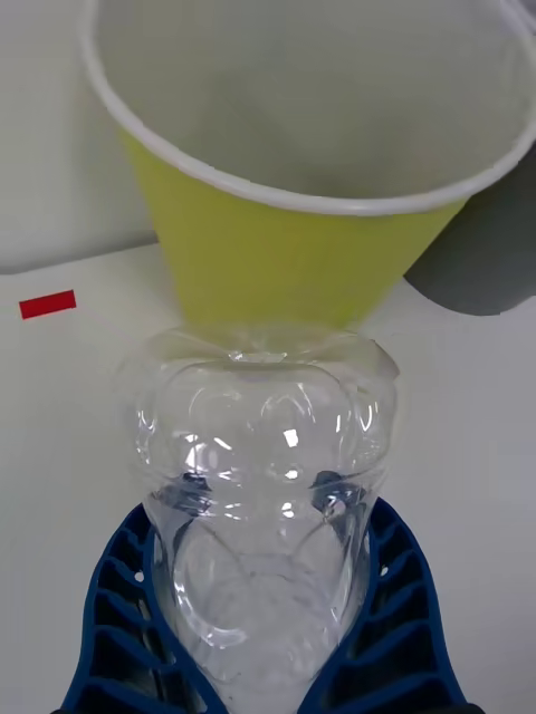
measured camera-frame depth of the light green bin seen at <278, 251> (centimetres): 19.6
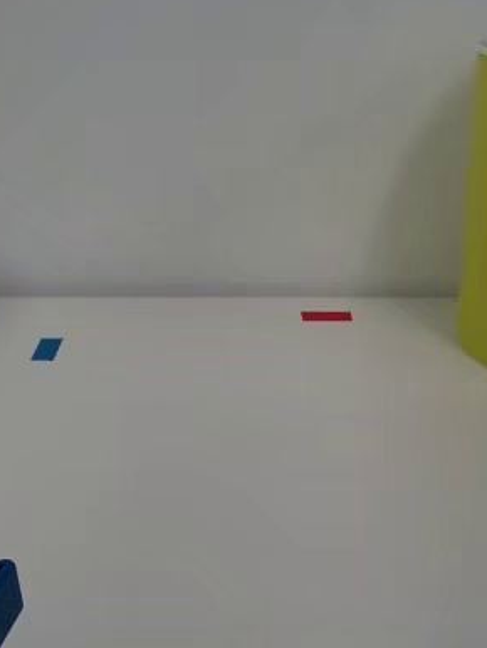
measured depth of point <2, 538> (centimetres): 37.4
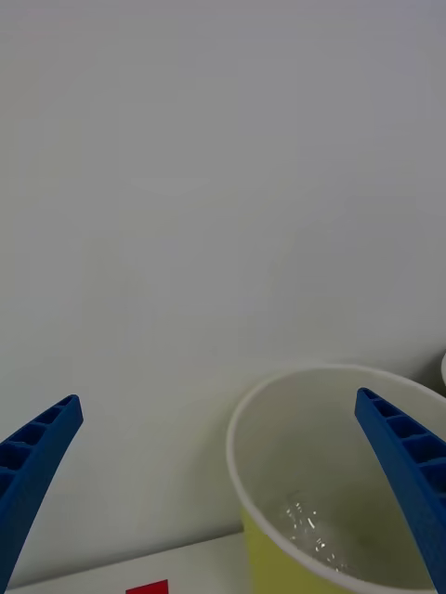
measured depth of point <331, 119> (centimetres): 28.0
